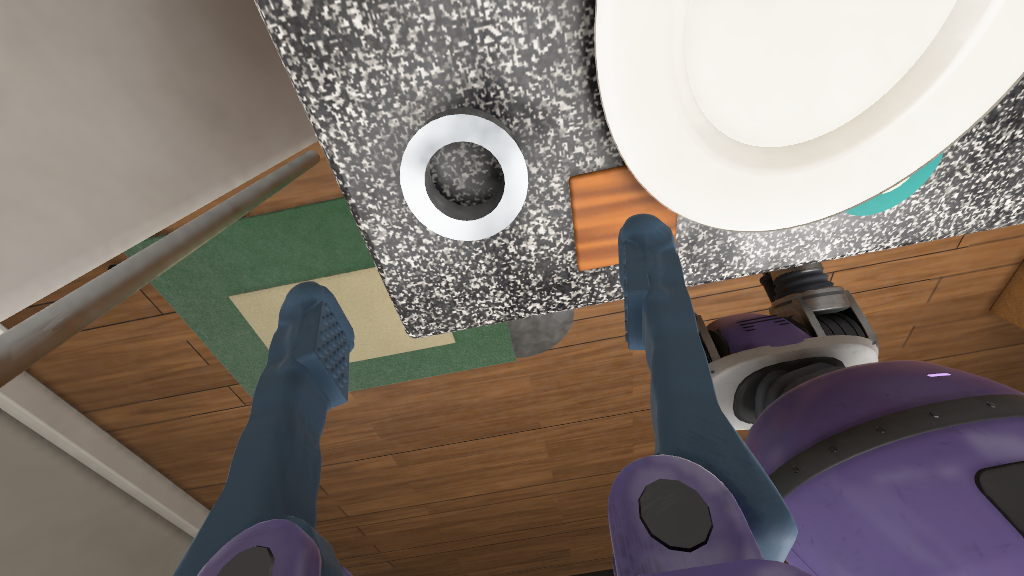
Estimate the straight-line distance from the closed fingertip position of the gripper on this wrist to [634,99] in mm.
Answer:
151

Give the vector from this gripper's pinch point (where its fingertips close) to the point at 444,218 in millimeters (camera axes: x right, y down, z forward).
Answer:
(-30, -41, 96)

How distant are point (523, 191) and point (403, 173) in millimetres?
72

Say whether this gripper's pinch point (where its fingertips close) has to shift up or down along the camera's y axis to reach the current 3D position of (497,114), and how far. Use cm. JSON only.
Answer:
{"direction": "up", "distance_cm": 10.3}

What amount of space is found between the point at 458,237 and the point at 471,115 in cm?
7.4

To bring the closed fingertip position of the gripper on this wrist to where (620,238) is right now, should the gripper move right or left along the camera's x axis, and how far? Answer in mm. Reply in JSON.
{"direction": "right", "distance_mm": 48}

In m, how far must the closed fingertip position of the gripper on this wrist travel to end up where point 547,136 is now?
0.140

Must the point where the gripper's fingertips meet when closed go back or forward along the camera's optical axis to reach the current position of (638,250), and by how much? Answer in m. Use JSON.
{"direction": "back", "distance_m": 0.024}

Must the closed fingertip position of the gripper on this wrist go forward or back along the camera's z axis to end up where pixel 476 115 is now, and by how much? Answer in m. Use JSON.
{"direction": "forward", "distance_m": 0.066}

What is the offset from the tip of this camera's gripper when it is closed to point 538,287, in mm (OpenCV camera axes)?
(34, 2, 161)

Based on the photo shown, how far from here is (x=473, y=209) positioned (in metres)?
0.249

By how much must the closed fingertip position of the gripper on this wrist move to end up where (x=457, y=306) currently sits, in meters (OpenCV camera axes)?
(-0.032, 0.018, 0.166)

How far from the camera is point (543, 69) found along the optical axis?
213 mm

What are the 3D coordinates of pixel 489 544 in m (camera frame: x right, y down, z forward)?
(-0.154, 1.756, 2.515)

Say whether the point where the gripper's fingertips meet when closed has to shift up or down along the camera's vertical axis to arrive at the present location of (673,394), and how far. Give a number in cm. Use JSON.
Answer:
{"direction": "down", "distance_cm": 2.3}

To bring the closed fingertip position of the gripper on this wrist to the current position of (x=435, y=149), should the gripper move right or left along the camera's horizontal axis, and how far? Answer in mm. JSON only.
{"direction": "left", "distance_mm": 31}

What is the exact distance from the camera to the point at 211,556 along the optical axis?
0.061 metres

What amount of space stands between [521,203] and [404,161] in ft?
0.239

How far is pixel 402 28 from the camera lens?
0.649ft

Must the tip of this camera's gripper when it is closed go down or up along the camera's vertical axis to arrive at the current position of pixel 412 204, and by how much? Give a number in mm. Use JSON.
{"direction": "up", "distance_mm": 48}
